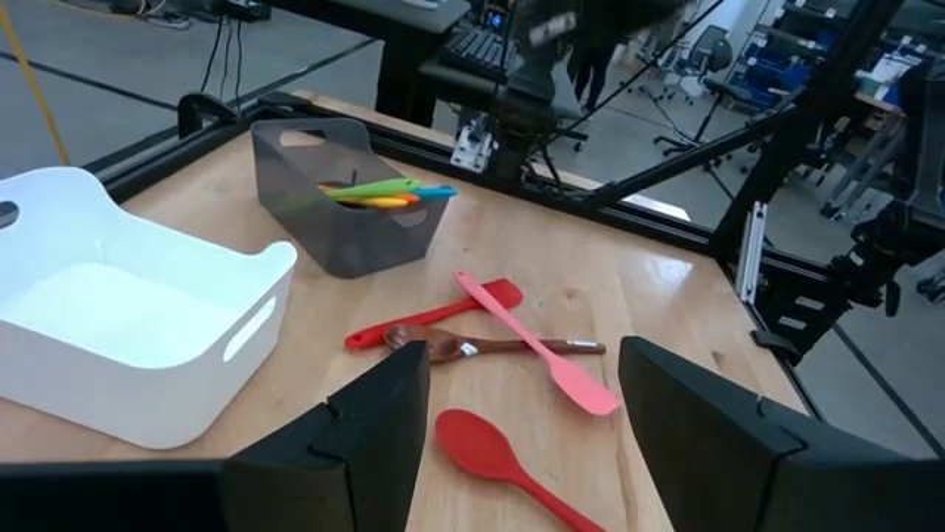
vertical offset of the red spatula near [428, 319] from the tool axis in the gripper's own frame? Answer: down by 0.135 metres
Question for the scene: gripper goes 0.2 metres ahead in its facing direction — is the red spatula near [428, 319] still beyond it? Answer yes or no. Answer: yes
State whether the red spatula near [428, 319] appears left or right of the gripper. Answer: left
